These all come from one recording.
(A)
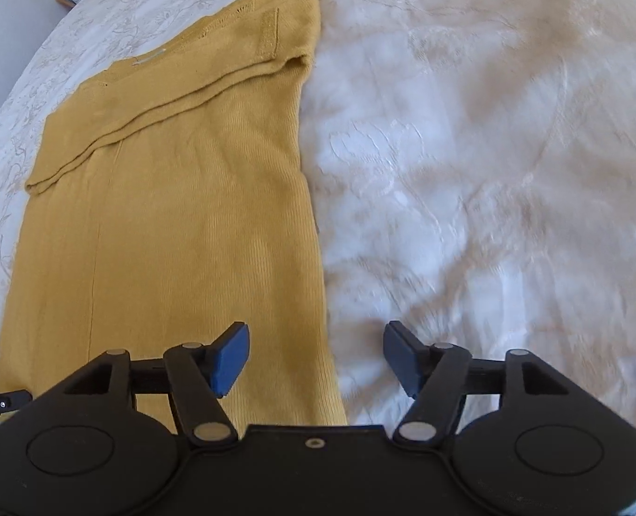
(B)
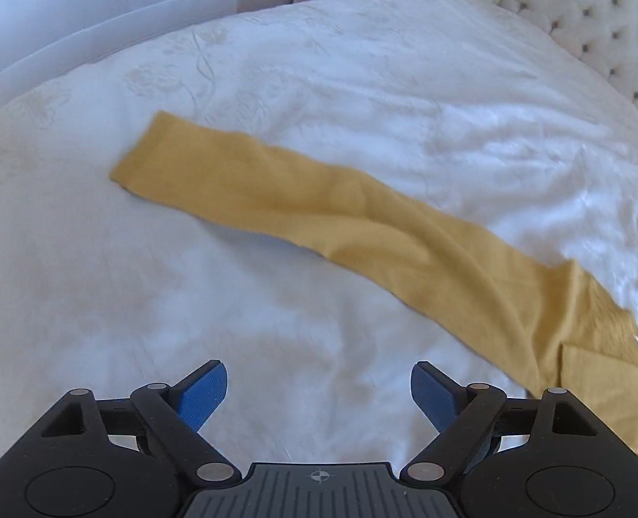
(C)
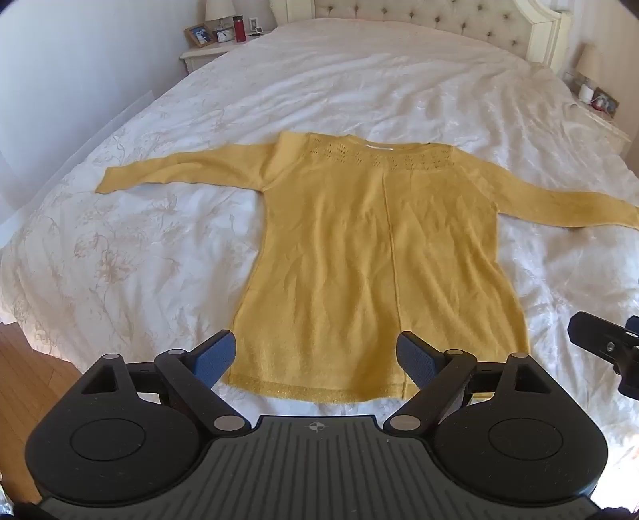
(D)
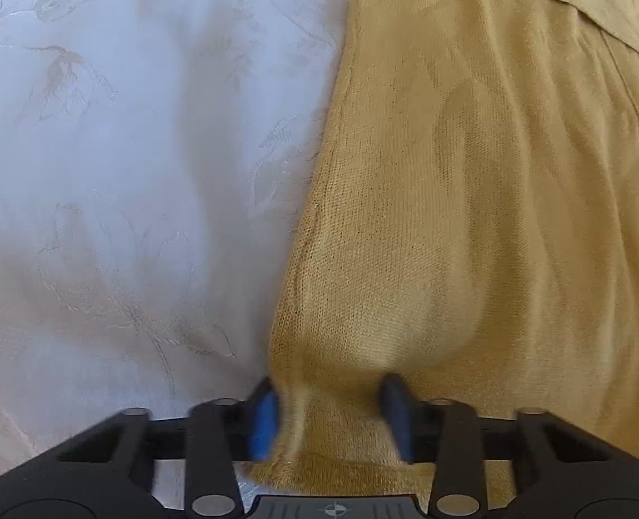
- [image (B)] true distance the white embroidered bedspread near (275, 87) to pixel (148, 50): 5.5 inches
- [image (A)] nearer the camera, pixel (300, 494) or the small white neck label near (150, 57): pixel (300, 494)
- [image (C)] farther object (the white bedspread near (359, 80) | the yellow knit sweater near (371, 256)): the white bedspread
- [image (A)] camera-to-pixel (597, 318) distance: 4.6 inches
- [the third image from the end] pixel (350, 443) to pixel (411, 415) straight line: 1.8 inches
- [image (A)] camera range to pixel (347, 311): 6.4 inches
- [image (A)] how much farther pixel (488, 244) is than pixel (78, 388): 3.4 inches
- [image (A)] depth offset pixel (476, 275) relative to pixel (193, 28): -7.3 inches
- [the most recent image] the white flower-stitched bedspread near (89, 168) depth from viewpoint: 5.4 inches
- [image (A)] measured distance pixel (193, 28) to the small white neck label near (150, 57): 2.7 inches
